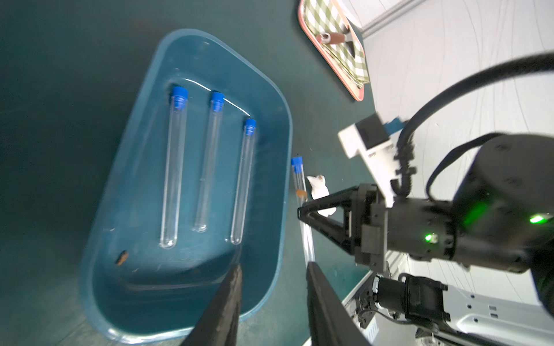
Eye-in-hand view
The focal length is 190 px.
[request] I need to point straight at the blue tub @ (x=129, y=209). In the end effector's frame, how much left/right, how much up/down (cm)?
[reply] left 13.1 cm and down 2.3 cm
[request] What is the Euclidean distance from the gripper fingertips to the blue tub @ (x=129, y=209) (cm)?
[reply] 15.4 cm
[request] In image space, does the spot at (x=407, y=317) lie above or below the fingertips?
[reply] below
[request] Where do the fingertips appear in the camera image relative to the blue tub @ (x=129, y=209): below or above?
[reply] below
